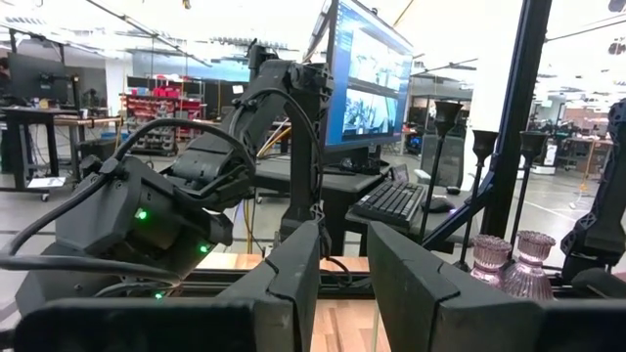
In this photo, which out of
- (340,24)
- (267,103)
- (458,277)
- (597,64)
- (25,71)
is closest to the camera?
(458,277)

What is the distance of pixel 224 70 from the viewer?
506.5 cm

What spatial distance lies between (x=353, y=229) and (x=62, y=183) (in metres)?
3.938

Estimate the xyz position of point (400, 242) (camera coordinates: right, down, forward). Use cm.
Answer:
(2.3, 1.7, 8.6)

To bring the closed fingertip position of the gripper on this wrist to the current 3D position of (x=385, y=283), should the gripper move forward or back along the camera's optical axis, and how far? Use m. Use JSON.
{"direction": "back", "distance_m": 0.023}

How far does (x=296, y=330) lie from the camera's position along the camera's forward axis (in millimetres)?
62

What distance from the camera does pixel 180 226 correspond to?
10.72 inches

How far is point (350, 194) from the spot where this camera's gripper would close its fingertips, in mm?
799

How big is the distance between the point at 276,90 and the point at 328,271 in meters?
0.409

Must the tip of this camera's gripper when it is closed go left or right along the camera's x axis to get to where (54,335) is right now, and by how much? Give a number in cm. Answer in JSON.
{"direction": "left", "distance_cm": 4.0}

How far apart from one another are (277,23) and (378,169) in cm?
438.3

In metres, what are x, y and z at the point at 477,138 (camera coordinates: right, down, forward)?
(0.199, -0.050, 0.386)

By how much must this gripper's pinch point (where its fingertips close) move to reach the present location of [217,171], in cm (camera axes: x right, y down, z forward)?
(-10.5, -2.6, 19.5)

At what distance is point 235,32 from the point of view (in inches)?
190.65

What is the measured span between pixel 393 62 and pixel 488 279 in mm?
951

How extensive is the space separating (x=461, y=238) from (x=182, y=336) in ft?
2.792

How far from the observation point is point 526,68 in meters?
0.517

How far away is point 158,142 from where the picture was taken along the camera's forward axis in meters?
5.622

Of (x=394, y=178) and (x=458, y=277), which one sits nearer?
(x=458, y=277)

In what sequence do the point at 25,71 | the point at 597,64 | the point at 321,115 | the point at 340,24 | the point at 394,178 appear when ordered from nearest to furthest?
the point at 321,115 < the point at 340,24 < the point at 394,178 < the point at 25,71 < the point at 597,64

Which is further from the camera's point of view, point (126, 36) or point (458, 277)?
point (126, 36)

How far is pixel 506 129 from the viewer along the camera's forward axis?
543 mm

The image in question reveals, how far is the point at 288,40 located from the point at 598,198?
191.62 inches

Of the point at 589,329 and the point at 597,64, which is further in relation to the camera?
the point at 597,64

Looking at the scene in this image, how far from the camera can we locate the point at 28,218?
2.797 meters

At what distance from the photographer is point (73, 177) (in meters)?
3.735

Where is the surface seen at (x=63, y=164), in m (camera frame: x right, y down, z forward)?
(-3.097, -0.176, 3.838)
